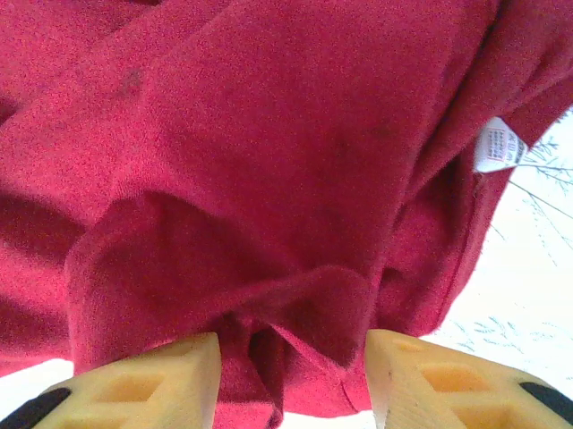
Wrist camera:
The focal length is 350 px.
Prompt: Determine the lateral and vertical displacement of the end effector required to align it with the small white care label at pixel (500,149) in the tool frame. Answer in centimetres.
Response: Right: 8 centimetres; up: 4 centimetres.

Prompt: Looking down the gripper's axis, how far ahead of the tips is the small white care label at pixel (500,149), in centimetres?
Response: 7 centimetres.

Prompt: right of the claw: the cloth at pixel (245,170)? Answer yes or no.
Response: No.

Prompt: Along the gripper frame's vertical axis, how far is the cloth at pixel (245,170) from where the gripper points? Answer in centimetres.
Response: Up: 4 centimetres.

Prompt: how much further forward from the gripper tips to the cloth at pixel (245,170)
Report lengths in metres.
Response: 0.04 metres.

